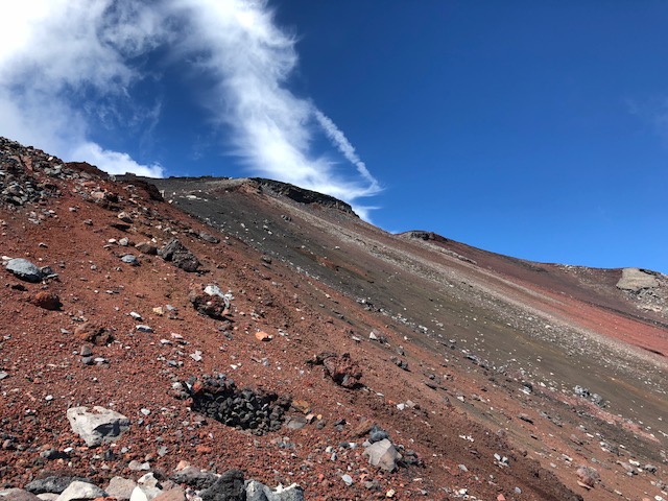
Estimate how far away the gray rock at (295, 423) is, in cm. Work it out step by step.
Edges: (285, 423), (306, 423)
True size ≈ 28.5 cm
Apparent size = 306 − 285 = 21 px
Focal length ≈ 400 px
Distance = focal length × true size / apparent size = 400 × 28.5 / 21 = 542.9 cm
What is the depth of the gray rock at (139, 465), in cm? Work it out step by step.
Edges: (128, 465), (150, 468)
True size ≈ 21.2 cm
Apparent size = √((150 − 128)² + (468 − 465)²) = 22 px
Distance = focal length × true size / apparent size = 400 × 21.2 / 22 = 385.5 cm
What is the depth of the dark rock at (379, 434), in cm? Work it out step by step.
Edges: (368, 439), (388, 433)
True size ≈ 27.7 cm
Apparent size = √((388 − 368)² + (439 − 433)²) = 21 px
Distance = focal length × true size / apparent size = 400 × 27.7 / 21 = 527.6 cm
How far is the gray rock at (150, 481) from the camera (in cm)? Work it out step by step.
Edges: (137, 482), (161, 486)
True size ≈ 22.5 cm
Apparent size = √((161 − 137)² + (486 − 482)²) = 24 px
Distance = focal length × true size / apparent size = 400 × 22.5 / 24 = 375.0 cm
